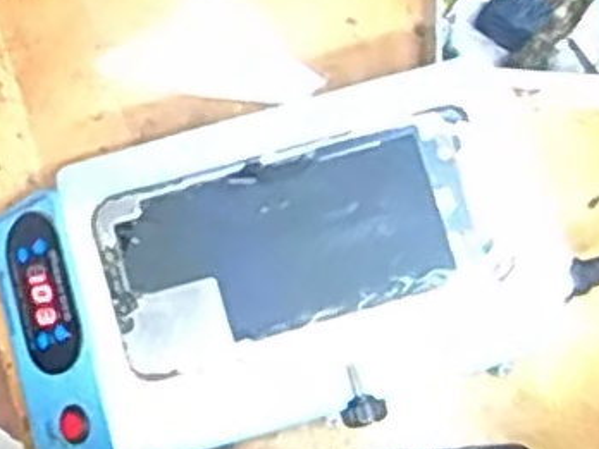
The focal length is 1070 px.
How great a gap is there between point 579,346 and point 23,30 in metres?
0.341

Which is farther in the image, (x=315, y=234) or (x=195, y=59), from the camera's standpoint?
(x=195, y=59)

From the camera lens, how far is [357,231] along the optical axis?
428 mm

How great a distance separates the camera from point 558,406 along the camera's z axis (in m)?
0.548

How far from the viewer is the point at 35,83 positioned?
1.906ft

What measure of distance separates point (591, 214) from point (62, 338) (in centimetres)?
28.1

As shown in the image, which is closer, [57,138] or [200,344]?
[200,344]

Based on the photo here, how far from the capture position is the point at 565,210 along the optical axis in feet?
1.871

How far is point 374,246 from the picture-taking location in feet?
1.400

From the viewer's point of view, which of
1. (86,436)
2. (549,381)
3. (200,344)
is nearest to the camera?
(200,344)

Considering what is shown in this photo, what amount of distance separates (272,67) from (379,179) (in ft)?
0.552

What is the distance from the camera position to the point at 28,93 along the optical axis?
0.579 meters

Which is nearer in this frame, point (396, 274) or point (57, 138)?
point (396, 274)

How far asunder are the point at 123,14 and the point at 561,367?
301 millimetres

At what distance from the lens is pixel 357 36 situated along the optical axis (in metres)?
0.591

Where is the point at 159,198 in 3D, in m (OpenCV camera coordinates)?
(-0.057, -0.010, 0.430)

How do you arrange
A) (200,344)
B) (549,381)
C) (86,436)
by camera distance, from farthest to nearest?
(549,381) → (86,436) → (200,344)

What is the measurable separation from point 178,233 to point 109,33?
0.667 feet

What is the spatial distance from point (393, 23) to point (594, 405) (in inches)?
8.95

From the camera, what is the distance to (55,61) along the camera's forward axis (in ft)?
1.917

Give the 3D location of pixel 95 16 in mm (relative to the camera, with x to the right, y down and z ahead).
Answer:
(-114, -116, 589)

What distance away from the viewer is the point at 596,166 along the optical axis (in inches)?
22.68

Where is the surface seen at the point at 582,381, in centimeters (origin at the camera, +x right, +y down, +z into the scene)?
(14.2, 7.8, 55.0)
